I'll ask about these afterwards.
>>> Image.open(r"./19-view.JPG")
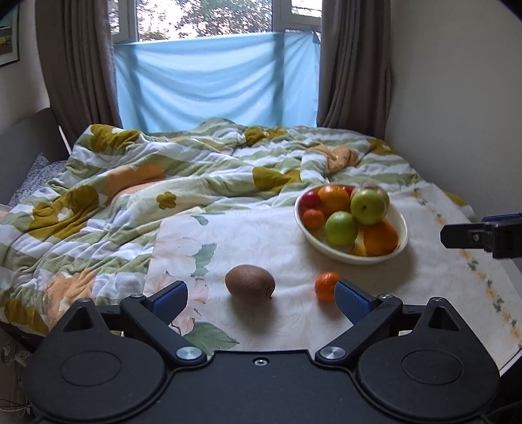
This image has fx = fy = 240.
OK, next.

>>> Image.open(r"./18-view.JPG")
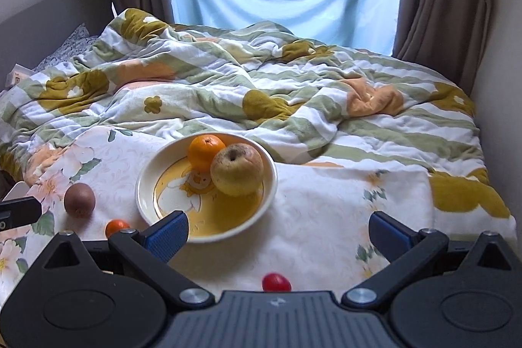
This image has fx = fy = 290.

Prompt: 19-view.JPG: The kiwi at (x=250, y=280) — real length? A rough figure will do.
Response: 0.06 meters or so.

